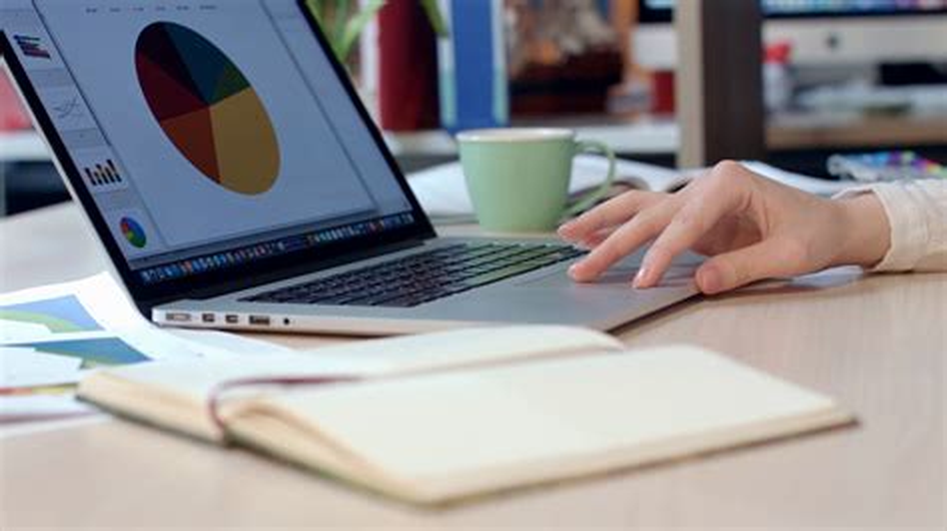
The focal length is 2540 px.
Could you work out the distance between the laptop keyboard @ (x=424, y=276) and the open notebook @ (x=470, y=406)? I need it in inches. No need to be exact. ~14 in
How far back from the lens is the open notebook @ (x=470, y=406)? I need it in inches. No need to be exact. ~39 in
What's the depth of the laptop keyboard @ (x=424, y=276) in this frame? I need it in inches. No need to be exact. ~53 in
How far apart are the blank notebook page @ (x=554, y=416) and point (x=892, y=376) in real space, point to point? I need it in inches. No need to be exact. ~8 in
